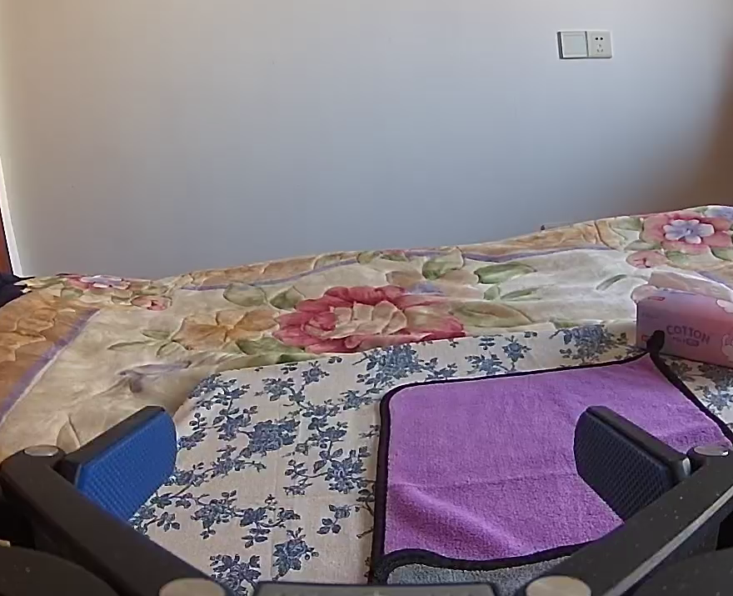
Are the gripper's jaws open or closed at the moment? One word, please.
Open
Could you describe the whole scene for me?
A gripper with two padded jaws faces a surface covered by a large floral blanket, with a blue-flowered cloth laid over part of it. A purple cloth with black edging lies on top, and a pink package marked "COTTON" sits to the right. Behind it all is a plain pale wall with a switch and socket panel.
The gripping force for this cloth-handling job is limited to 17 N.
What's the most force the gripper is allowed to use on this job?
17 N
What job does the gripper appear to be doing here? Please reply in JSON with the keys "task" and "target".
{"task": "handling or folding a cloth", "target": "purple towel with black edging"}
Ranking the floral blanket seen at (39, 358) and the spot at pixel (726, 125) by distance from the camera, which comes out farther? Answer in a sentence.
Of the two, the floral blanket seen at (39, 358) and the spot at pixel (726, 125), the farther is the spot at pixel (726, 125).
